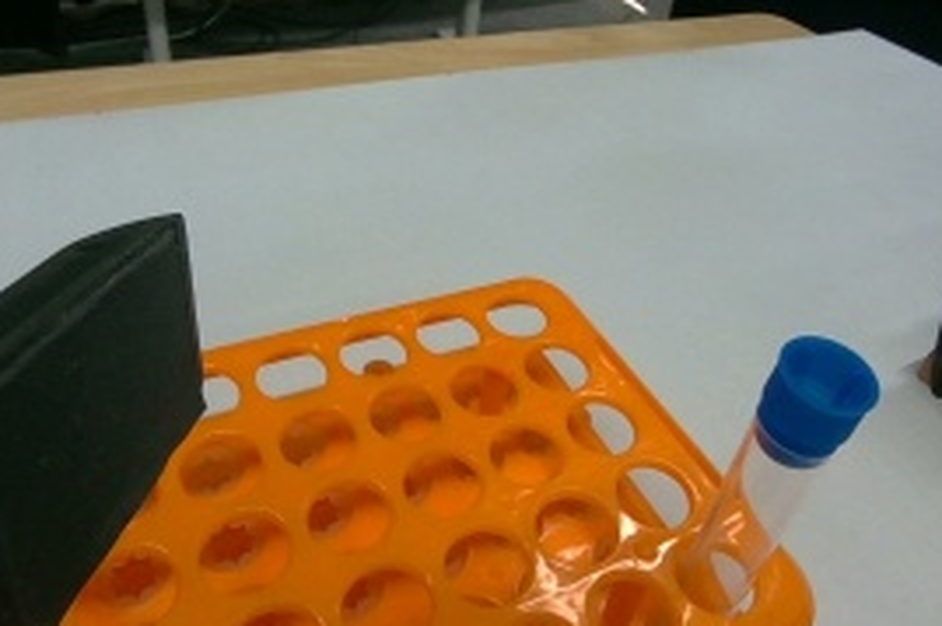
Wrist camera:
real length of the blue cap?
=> ~0.8 inches
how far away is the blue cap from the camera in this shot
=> ~4.9 inches
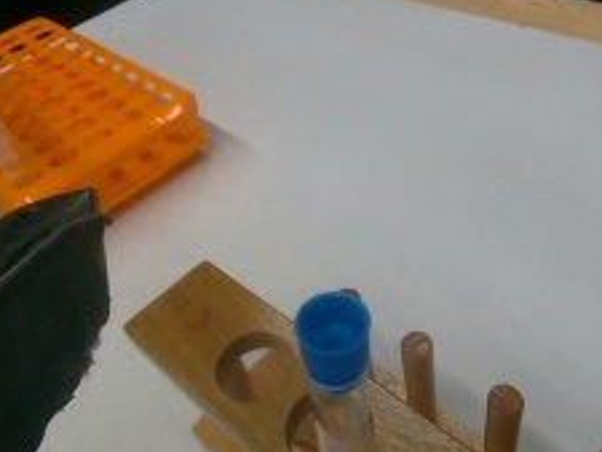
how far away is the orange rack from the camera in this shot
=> ~13.9 inches
